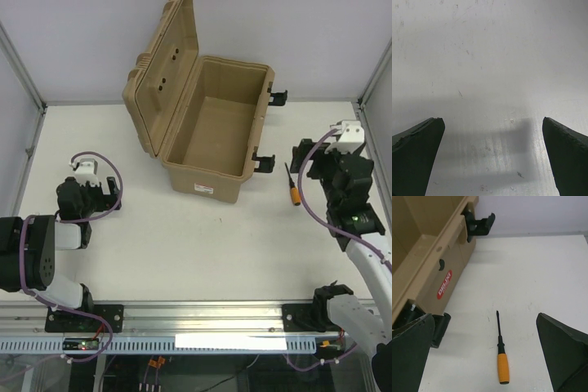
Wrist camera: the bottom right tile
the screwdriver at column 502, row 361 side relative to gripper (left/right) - right
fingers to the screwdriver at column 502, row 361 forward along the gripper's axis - 3.9 cm
